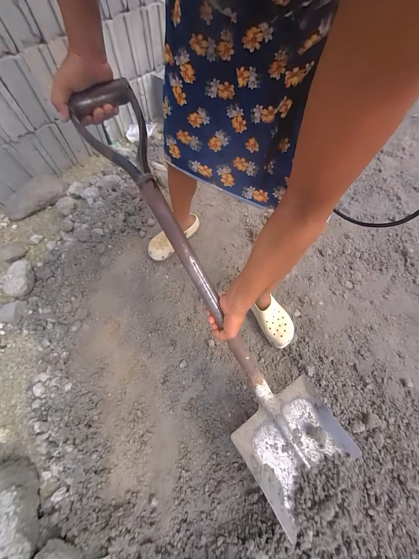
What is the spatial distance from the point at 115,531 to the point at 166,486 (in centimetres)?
13.8

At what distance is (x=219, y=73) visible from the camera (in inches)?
14.73

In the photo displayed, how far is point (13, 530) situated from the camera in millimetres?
480

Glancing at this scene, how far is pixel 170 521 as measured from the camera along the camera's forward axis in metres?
0.555

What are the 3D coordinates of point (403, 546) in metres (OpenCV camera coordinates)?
(0.479, 0.660, 0.510)

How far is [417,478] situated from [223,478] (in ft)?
1.772

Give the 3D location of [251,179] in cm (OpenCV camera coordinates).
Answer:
(9.2, -22.0, 45.4)

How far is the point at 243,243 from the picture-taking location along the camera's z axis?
3.016ft

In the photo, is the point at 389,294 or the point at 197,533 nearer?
the point at 197,533

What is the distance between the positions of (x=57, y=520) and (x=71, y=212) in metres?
1.030

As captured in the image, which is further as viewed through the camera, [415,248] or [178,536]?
[415,248]

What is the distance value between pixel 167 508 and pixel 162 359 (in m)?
0.386

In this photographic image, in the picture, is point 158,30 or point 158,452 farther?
point 158,30

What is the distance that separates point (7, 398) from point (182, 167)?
33.93 inches

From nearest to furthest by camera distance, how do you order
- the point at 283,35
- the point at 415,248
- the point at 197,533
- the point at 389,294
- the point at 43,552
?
the point at 283,35 → the point at 43,552 → the point at 197,533 → the point at 389,294 → the point at 415,248

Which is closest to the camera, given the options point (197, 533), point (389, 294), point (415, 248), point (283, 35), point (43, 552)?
point (283, 35)

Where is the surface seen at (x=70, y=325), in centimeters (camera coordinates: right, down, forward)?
(-47.8, 16.0, 70.9)

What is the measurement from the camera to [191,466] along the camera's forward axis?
23.48 inches

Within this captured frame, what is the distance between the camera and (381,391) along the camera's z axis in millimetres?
681

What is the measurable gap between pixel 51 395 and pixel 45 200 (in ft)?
2.636

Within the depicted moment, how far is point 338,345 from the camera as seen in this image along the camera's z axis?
0.740 metres

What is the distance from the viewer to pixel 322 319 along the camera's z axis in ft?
2.531

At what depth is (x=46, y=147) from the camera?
94.1cm
